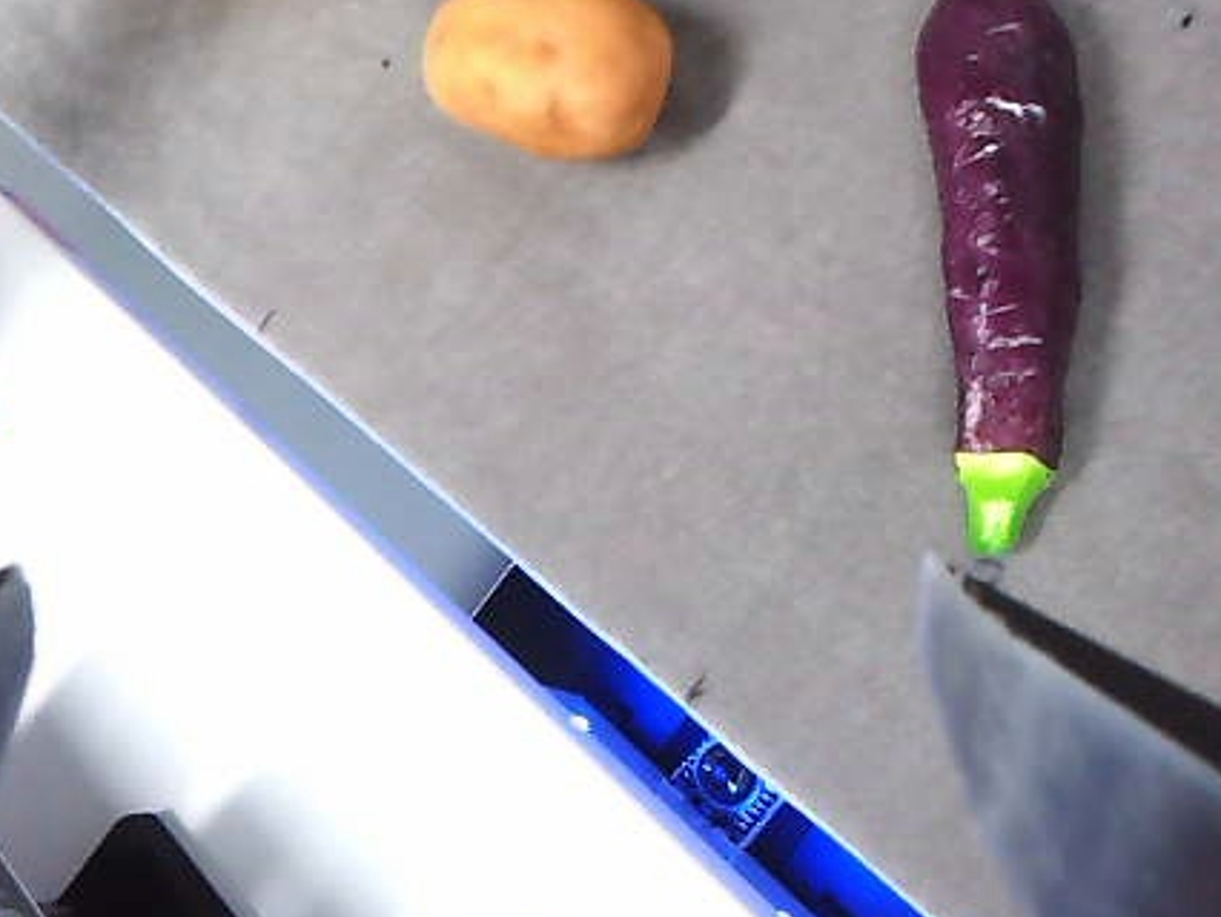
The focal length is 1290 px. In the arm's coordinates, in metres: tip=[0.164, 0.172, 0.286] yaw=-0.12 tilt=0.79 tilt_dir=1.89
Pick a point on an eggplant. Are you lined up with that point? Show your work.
Eggplant: pixel (1004, 224)
Spot straight below the gripper: (869, 723)
Offset right in the image ≈ 0.054 m
Offset up in the image ≈ 0.131 m
Image right, in the arm's axes = (cos(yaw), sin(yaw)) = (cos(-0.12), sin(-0.12)) = (0.993, -0.120)
Image up, in the arm's axes = (-sin(yaw), cos(yaw)) = (0.120, 0.993)
Move = offset right * image right + offset up * image up = 0.054 * (0.993, -0.120) + 0.131 * (0.120, 0.993) = (0.069, 0.124) m
Target = tip + move = (0.164, 0.172) + (0.069, 0.124) = (0.233, 0.296) m
Distance to move = sqrt(0.069^2 + 0.124^2) = 0.142 m
Lined up (within 0.02 m)? 0.142 >= 0.02, so no
